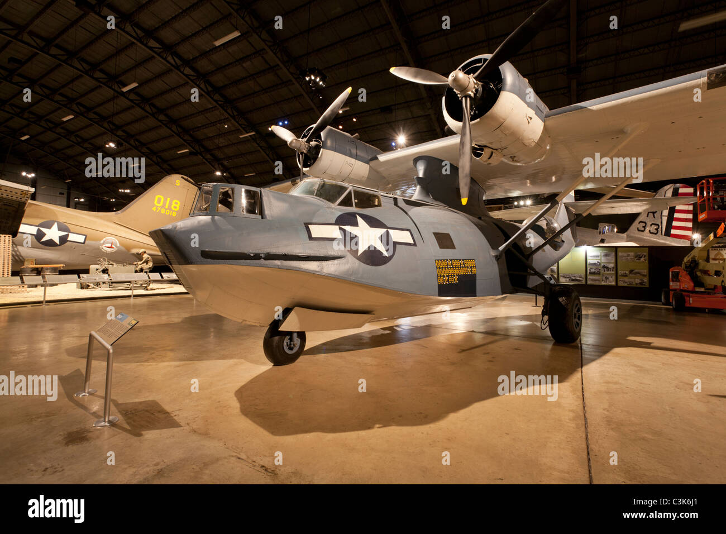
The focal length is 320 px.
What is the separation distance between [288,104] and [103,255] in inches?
499

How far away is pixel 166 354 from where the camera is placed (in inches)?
198

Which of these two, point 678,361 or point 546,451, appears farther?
point 678,361

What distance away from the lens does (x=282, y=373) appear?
424cm

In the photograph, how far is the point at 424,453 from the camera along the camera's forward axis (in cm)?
239

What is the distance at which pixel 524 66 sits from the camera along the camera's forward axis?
572 inches

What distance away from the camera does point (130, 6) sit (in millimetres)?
15039

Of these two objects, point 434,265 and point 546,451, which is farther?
point 434,265

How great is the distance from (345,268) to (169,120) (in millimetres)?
25919

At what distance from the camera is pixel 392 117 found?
18.6 meters

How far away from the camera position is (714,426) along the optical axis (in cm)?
286

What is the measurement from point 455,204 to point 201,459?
5.47 metres

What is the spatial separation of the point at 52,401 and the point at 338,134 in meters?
6.58

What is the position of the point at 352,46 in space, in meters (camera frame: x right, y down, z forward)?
(-0.49, -10.38, 14.95)

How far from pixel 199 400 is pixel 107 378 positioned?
2.98 ft

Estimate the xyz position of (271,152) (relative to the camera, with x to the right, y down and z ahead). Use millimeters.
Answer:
(-6704, -8426, 23344)

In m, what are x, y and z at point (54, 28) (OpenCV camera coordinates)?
(-16.15, -12.47, 16.64)

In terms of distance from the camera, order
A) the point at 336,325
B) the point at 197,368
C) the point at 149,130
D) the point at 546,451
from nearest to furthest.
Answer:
the point at 546,451
the point at 336,325
the point at 197,368
the point at 149,130

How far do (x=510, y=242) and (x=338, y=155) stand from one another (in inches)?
167

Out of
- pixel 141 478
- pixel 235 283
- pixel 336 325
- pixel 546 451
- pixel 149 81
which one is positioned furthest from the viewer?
pixel 149 81

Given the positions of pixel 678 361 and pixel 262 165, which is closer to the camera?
pixel 678 361

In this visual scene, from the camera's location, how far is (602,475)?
2.13 meters

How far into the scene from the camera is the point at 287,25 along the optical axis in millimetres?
14938
